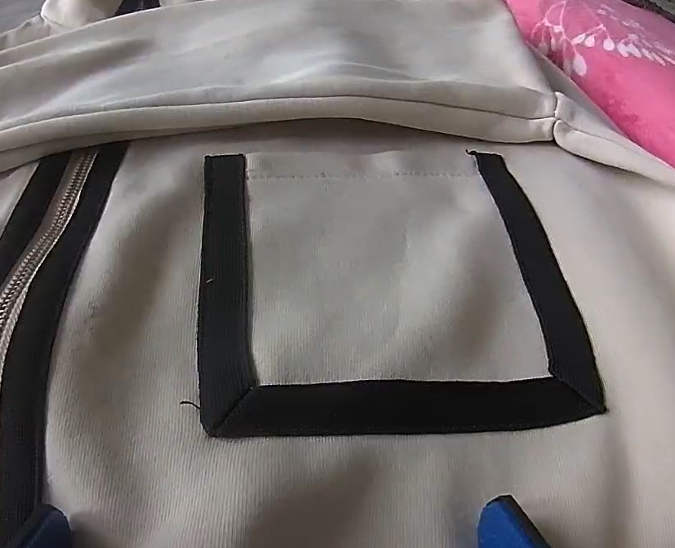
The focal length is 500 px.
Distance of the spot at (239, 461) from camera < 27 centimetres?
Yes.
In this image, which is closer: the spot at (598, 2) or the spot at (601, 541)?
The spot at (601, 541).
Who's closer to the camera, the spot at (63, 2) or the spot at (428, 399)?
The spot at (428, 399).
